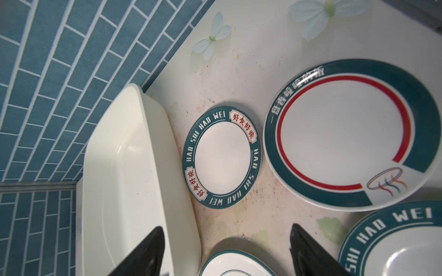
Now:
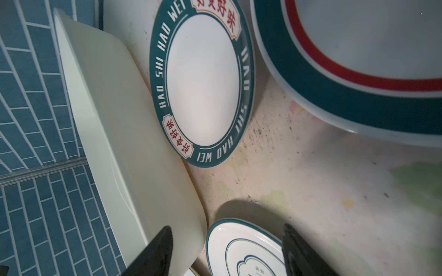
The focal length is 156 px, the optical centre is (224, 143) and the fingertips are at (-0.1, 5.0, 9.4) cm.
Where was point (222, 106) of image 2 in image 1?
[235, 171]
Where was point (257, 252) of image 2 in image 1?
out of view
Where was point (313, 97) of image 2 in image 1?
[286, 180]
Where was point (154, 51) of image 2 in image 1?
[195, 127]
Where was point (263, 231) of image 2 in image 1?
[253, 257]
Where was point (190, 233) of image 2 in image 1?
[188, 262]
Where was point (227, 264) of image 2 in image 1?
out of view
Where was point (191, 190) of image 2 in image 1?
[195, 227]
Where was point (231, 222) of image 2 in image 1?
[229, 252]
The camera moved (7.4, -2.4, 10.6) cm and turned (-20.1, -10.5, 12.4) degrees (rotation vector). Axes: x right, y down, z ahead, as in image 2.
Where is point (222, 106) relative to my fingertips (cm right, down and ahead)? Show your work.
Same point in image 1: (235, 171)
Lens distortion: small
With the camera's turn undone = (235, 171) rotated by (20.1, 10.5, -12.4) degrees = (265, 110)
Parallax in x = 265 - 222 = 43 px
Pixels from centre = 265 - 224 = 41 px
Depth = (focal length × move right - pixels from centre × move ahead) / parallax = (156 × 7.4 - 41 × 10.6) / 43 = (1154.4 - 434.6) / 43 = 719.8 / 43 = 16.7 cm
Right of the camera = (x - centre x) × depth / focal length = (222 - 224) × 16.7 / 156 = -0.2 cm
Down from the camera = (y - centre y) × depth / focal length = (106 - 143) × 16.7 / 156 = -4.0 cm
From the fingertips = (right, down, depth) - fingertips = (-0.2, -4.0, 16.7) - (-0.1, 5.0, 9.4) = (-0.1, -9.0, 7.3) cm
If I closed now, would that point be between the fingertips? no
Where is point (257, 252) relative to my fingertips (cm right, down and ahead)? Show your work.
Same point in image 1: out of view, so can't triangulate
Depth ≈ 17.6 cm
Right of the camera ≈ 3.8 cm
Down from the camera ≈ 11.5 cm
From the fingertips = (right, down, depth) - fingertips = (3.8, 11.5, 17.6) - (-0.1, 5.0, 9.4) = (3.9, 6.5, 8.2) cm
If I closed now, would that point be between the fingertips? no
